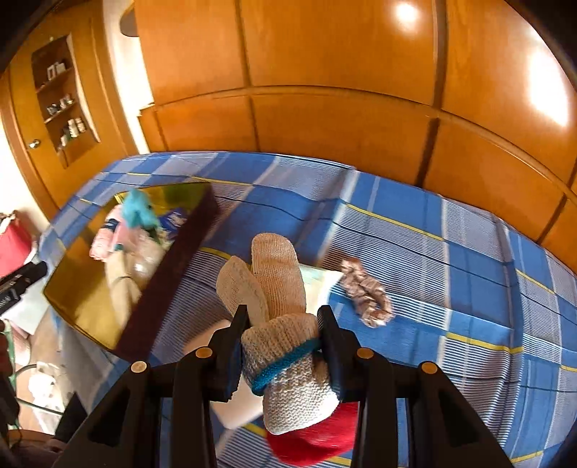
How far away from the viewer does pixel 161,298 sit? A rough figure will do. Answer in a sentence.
Judging by eye, pixel 161,298 is 22 cm from the camera.
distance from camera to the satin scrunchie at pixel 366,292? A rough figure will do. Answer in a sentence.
The satin scrunchie at pixel 366,292 is at a depth of 22 cm.
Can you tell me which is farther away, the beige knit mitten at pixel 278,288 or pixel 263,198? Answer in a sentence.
From the camera's viewpoint, the farther of the beige knit mitten at pixel 278,288 and pixel 263,198 is pixel 263,198.
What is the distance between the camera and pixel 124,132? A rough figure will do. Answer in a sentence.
The camera is separated from pixel 124,132 by 133 cm.
